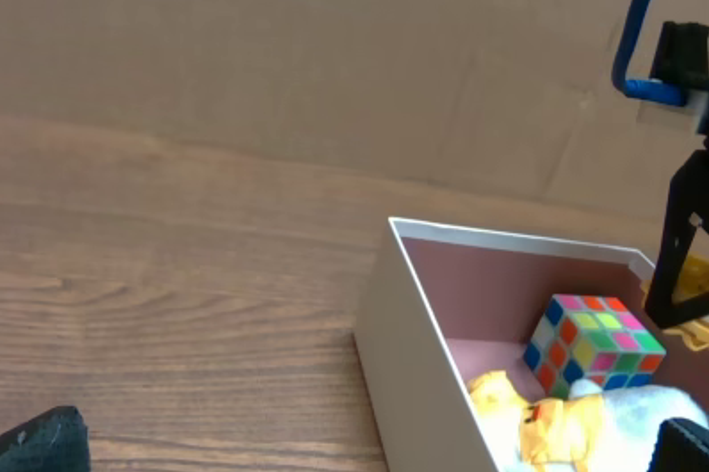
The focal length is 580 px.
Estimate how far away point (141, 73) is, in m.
0.539
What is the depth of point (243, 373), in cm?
33.6
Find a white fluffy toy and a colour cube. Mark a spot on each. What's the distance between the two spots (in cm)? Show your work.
White fluffy toy: pixel (574, 444), depth ≈ 27.6 cm
Colour cube: pixel (594, 344), depth ≈ 35.5 cm
Gap in the image plane ≈ 5.1 cm
Depth gap = 35.5 − 27.6 = 7.9 cm
Distance = √(gap in the image plane² + depth gap²) = √(5.1² + 7.9²) = 9.4 cm
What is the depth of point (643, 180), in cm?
69.9
